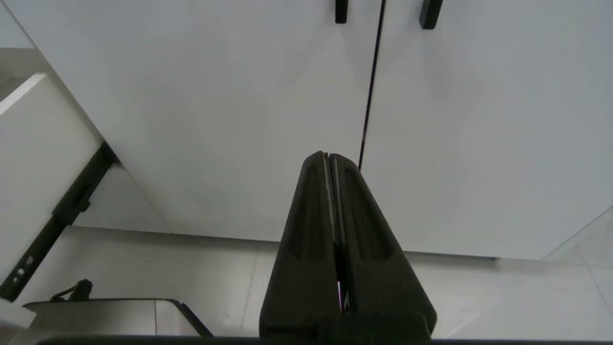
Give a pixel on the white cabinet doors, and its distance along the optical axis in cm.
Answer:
(239,105), 41.2 cm

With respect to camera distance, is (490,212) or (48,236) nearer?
(48,236)

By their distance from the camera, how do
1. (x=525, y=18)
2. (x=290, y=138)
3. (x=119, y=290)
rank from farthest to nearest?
(x=119, y=290)
(x=290, y=138)
(x=525, y=18)

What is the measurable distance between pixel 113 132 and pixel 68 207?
12.2 centimetres

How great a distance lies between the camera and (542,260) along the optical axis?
71.1 centimetres

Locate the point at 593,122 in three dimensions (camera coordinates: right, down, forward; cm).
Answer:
(37.0, -6.9, 40.6)

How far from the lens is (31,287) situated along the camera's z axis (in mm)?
717

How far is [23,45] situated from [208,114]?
0.21 metres

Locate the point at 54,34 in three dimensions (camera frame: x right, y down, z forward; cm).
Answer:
(-28.0, -15.7, 34.3)

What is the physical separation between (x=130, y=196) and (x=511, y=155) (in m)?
0.66

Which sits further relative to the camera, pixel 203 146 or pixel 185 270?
pixel 185 270

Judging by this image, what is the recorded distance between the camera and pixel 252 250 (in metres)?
0.76

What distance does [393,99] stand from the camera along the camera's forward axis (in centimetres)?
39.4

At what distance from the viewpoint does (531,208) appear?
56.3 cm

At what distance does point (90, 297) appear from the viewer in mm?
697

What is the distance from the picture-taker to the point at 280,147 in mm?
469

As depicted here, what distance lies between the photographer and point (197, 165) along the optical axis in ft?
1.68

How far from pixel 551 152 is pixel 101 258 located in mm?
931
